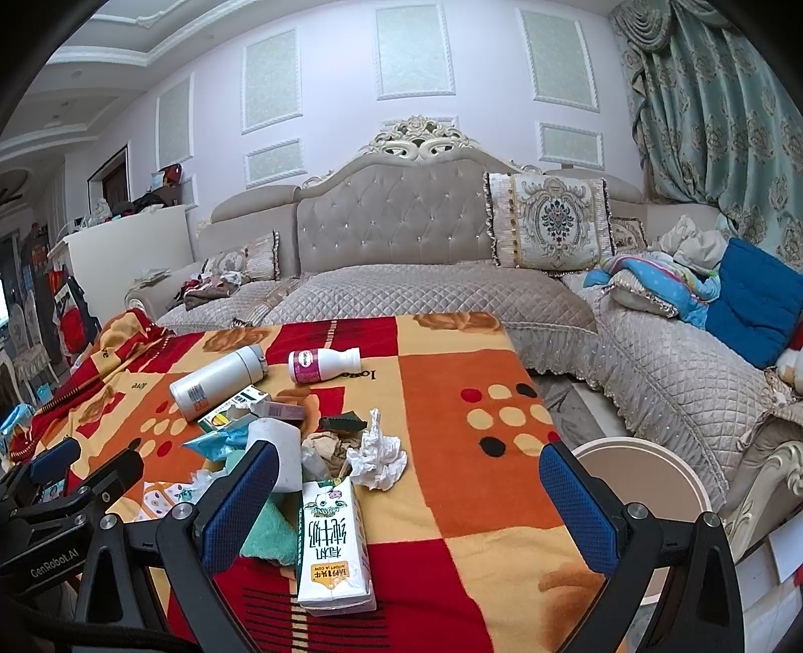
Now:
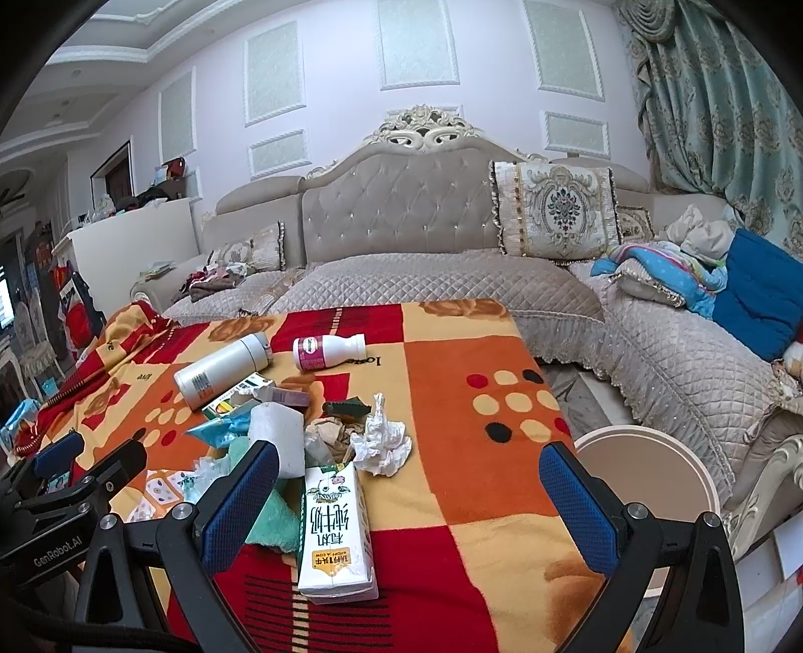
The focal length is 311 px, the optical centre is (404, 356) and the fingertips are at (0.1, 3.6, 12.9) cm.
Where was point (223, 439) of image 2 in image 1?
[219, 452]
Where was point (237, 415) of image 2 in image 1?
[233, 429]
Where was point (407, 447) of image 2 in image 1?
[402, 461]
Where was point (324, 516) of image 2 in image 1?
[322, 531]
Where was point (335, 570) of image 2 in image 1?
[333, 583]
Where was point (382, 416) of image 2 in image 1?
[378, 431]
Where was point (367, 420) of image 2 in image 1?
[363, 435]
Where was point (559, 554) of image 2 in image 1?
[553, 565]
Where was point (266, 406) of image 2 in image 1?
[264, 421]
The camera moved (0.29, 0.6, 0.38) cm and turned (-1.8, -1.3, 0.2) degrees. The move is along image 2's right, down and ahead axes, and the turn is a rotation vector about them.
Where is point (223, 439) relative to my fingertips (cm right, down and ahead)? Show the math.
Match in image 1: (219, 452)
Lens distortion: too large to triangulate
Depth by eye: about 28.8 cm
Right of the camera: about -19.7 cm
Down from the camera: about 9.0 cm
From the fingertips = (right, down, depth) - fingertips = (-19.7, 9.0, 28.8) - (0.1, 3.6, 12.9) = (-19.8, 5.4, 15.9) cm
Between the fingers? no
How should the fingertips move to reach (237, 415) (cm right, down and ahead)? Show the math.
Match in image 1: (233, 429)
Lens distortion: too large to triangulate
Depth by eye: about 29.0 cm
Right of the camera: about -17.7 cm
Down from the camera: about 6.2 cm
From the fingertips = (right, down, depth) - fingertips = (-17.7, 6.2, 29.0) - (0.1, 3.6, 12.9) = (-17.8, 2.6, 16.1) cm
Between the fingers? no
